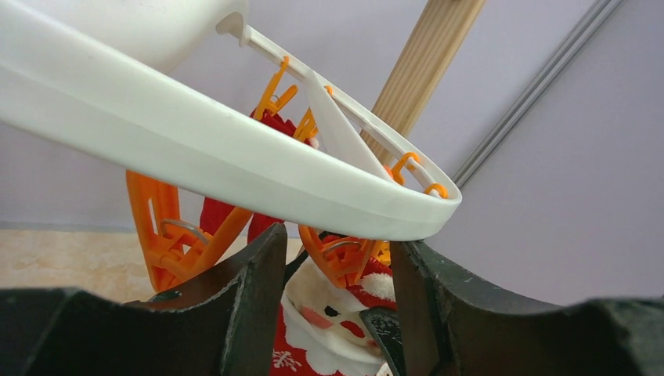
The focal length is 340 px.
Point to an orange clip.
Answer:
(338, 259)

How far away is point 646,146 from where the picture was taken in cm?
60.7

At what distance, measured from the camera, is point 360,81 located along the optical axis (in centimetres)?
61.0

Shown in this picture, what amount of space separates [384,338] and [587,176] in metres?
0.699

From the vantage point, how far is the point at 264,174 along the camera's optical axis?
0.271 feet

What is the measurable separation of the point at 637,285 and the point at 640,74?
38.8cm

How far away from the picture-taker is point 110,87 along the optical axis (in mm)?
65

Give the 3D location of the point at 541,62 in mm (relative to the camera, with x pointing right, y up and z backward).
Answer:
(450, 277, -738)

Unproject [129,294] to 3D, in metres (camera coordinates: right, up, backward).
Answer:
(-0.321, -0.164, -0.517)

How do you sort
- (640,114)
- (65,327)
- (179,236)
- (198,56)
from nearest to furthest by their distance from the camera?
(65,327), (179,236), (198,56), (640,114)

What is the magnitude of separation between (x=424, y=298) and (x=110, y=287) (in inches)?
22.66

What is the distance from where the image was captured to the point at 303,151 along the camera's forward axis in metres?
0.084

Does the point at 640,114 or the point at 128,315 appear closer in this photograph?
the point at 128,315

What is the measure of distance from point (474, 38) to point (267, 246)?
2.211 ft

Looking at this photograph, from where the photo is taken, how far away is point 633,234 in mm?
606

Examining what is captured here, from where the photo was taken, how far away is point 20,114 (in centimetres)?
6.4

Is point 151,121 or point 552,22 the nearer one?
point 151,121

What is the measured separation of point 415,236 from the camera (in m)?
0.121
